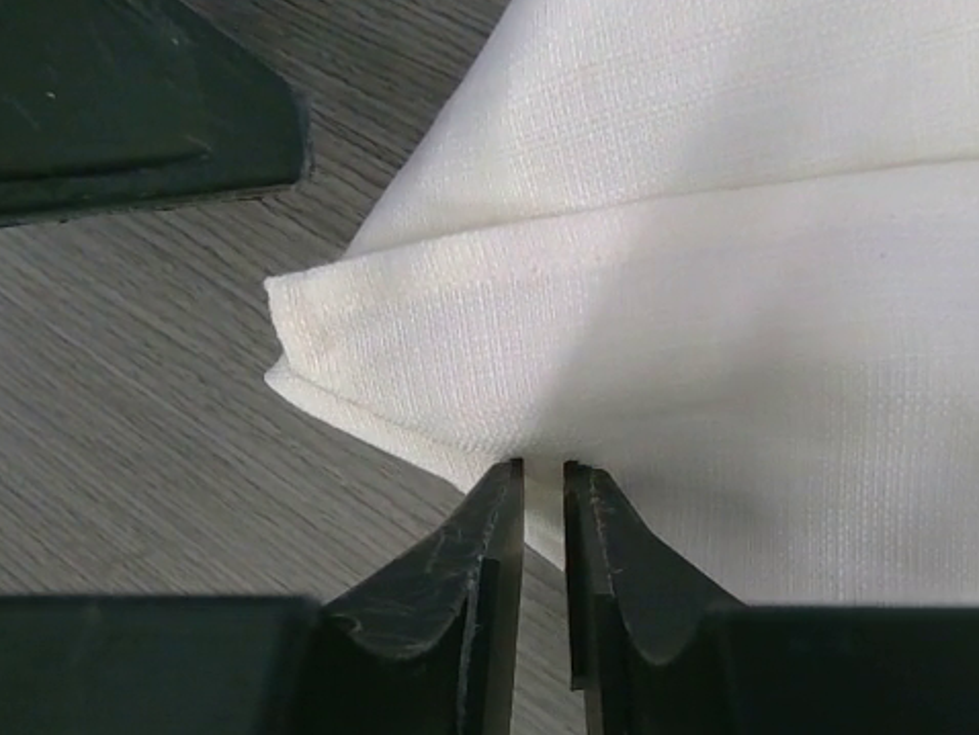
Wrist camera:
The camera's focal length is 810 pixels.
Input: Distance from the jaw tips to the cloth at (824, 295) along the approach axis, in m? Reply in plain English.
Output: The approach depth from the fingertips to the cloth at (824, 295) is about 0.012 meters.
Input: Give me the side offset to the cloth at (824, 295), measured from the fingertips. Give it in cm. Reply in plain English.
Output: Relative to the jaws, the side-to-side position of the cloth at (824, 295) is 4.5 centimeters to the right.
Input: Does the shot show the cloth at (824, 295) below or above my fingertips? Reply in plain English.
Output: The cloth at (824, 295) appears above the fingertips in the shot.
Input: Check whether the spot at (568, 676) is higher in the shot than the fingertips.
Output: No.
